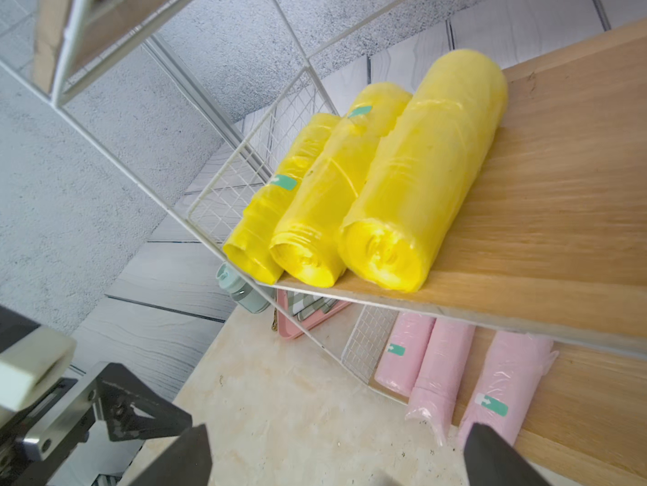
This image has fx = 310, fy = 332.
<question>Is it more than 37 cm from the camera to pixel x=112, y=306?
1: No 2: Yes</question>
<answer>2</answer>
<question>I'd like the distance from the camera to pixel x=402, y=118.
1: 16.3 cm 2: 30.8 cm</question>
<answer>1</answer>
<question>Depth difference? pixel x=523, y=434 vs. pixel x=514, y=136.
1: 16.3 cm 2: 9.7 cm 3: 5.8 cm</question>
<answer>2</answer>
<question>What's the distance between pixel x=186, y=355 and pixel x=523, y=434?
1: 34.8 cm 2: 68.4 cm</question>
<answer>2</answer>
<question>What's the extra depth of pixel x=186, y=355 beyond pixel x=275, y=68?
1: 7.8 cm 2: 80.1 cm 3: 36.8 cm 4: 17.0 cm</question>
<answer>4</answer>
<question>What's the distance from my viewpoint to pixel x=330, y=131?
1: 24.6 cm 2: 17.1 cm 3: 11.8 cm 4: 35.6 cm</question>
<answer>1</answer>
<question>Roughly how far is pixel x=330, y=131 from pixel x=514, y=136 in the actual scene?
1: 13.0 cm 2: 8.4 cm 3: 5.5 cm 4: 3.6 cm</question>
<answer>1</answer>
